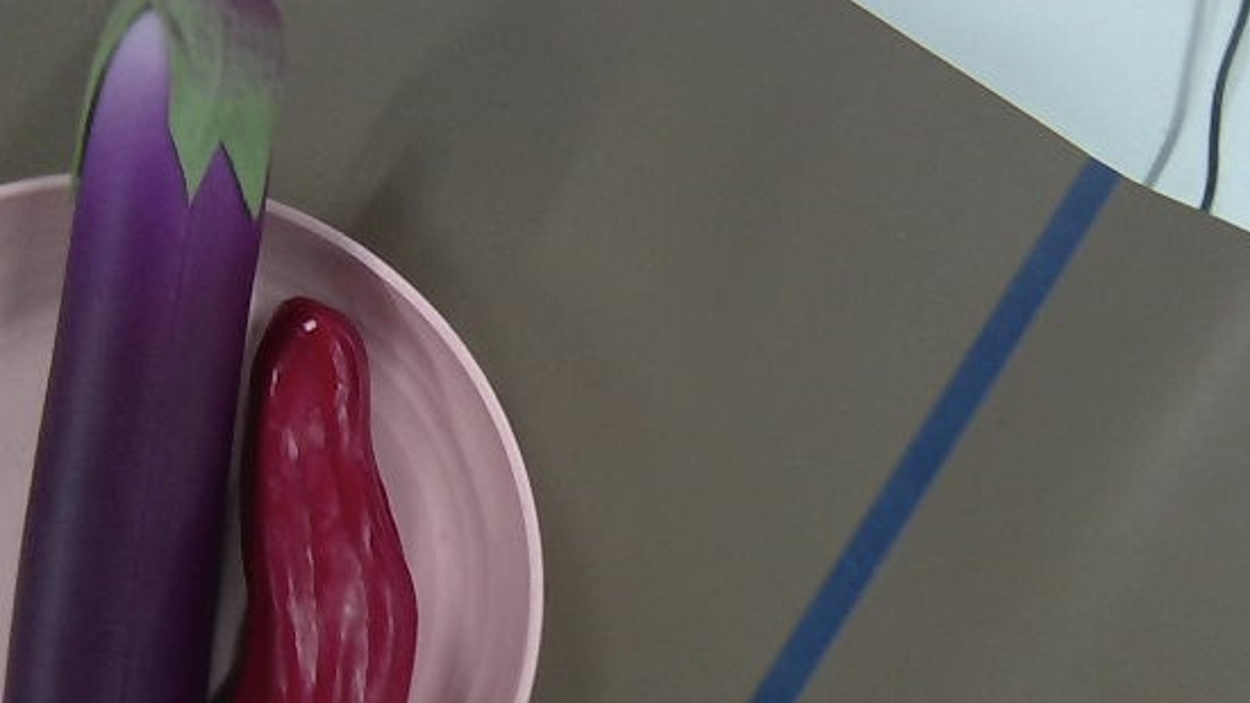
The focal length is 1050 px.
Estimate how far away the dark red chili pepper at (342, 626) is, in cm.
24.4
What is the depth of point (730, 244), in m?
0.300
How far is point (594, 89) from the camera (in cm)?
30.1
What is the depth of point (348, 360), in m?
0.257
